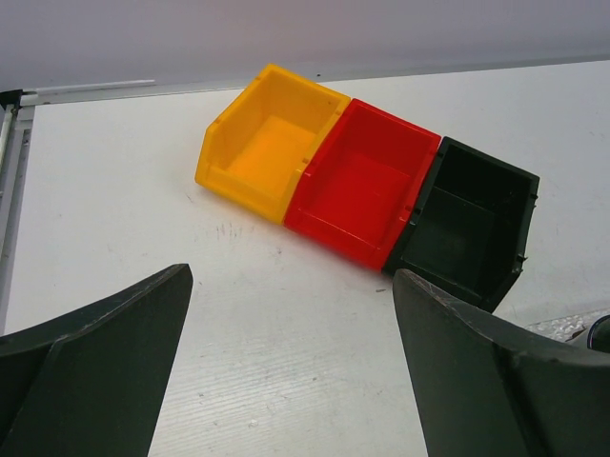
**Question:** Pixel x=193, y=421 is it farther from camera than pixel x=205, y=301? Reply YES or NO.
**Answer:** NO

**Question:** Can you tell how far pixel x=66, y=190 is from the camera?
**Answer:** From the viewpoint of this photo, pixel x=66, y=190 is 45.3 cm away.

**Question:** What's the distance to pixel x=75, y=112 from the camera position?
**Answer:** The z-distance from the camera to pixel x=75, y=112 is 51.5 cm.

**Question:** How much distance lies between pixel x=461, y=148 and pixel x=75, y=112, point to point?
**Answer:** The distance separating pixel x=461, y=148 and pixel x=75, y=112 is roughly 51.4 cm.

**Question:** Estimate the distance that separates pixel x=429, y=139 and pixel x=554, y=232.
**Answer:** The segment joining pixel x=429, y=139 and pixel x=554, y=232 has a length of 21.8 cm.

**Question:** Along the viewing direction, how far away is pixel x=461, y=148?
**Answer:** The range from the camera to pixel x=461, y=148 is 44.2 cm.

